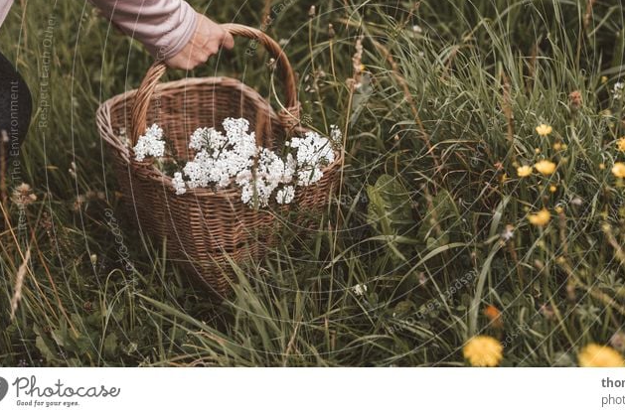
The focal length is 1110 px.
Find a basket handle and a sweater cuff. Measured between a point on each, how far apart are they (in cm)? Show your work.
Basket handle: pixel (235, 31), depth ≈ 179.5 cm
Sweater cuff: pixel (177, 33), depth ≈ 168.8 cm
Gap in the image plane ≈ 7.8 cm
Depth gap = 179.5 - 168.8 = 10.7 cm
Distance = √(gap in the image plane² + depth gap²) = √(7.8² + 10.7²) = 13.2 cm
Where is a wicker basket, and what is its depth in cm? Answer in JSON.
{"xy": [206, 208], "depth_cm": 168.9}
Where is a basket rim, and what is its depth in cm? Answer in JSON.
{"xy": [149, 164], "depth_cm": 172.7}
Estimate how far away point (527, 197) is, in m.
1.69
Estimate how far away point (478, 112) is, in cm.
176.5
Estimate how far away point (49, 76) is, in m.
2.09
